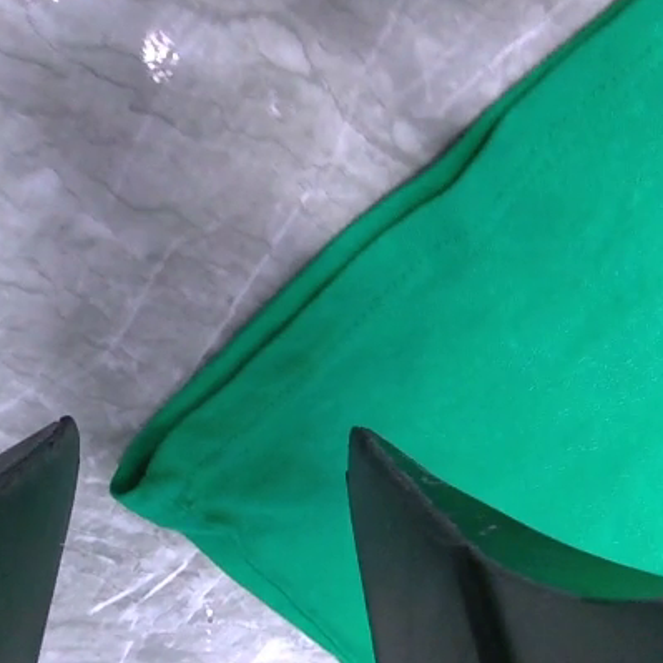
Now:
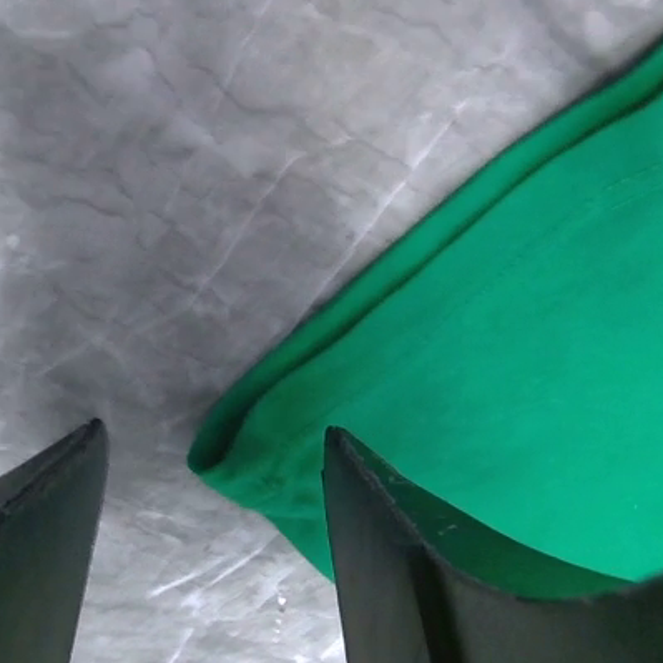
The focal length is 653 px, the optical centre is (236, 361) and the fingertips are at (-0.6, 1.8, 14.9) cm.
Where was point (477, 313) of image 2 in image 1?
[342, 355]
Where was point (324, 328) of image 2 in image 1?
[218, 372]
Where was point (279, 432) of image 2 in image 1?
[187, 460]
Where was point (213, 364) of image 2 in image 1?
[127, 408]
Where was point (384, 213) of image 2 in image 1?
[255, 280]
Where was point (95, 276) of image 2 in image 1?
[25, 341]
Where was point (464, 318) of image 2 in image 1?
[332, 359]
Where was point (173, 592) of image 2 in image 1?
[112, 608]
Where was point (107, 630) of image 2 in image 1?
[55, 646]
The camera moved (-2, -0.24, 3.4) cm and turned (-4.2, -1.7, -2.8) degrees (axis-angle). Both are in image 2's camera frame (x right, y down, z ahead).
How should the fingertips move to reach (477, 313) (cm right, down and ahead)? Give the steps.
Match in image 1: (342, 355)
Lens distortion: small
With the camera's turn undone = (342, 355) rotated by (4.2, 1.7, 2.8) degrees = (364, 313)
Parallax in x = 364 - 477 = -113 px
Pixels from centre = 364 - 236 = 128 px
Depth = (focal length * move right - pixels from centre * move ahead) / parallax = (653 * (-2) - 128 * 3.4) / (-113) = (-1306 - 435.2) / (-113) = -1741.2 / (-113) = 15.4 cm
Right of the camera = (x - centre x) * depth / focal length = (477 - 236) * 15.4 / 653 = 5.7 cm
Down from the camera = (y - centre y) * depth / focal length = (313 - 361) * 15.4 / 653 = -1.1 cm
Offset = (right, down, depth) - fingertips = (5.7, -1.1, 15.4) - (-0.6, 1.8, 14.9) = (6.3, -2.9, 0.5) cm
Would the fingertips close on that exact spot? no
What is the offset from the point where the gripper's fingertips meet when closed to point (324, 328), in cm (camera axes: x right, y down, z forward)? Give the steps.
Match in image 1: (218, 372)
Lens distortion: small
With the camera's turn undone = (218, 372) rotated by (4.2, 1.7, 2.8) degrees = (238, 324)
Parallax in x = 238 - 324 = -86 px
Pixels from centre = 238 - 236 = 2 px
Depth = (focal length * move right - pixels from centre * move ahead) / parallax = (653 * (-2) - 2 * 3.4) / (-86) = (-1306 - 6.8) / (-86) = -1312.8 / (-86) = 15.3 cm
Right of the camera = (x - centre x) * depth / focal length = (324 - 236) * 15.3 / 653 = 2.1 cm
Down from the camera = (y - centre y) * depth / focal length = (328 - 361) * 15.3 / 653 = -0.8 cm
Offset = (right, down, depth) - fingertips = (2.1, -0.8, 15.3) - (-0.6, 1.8, 14.9) = (2.7, -2.6, 0.4) cm
Would the fingertips close on that exact spot? no
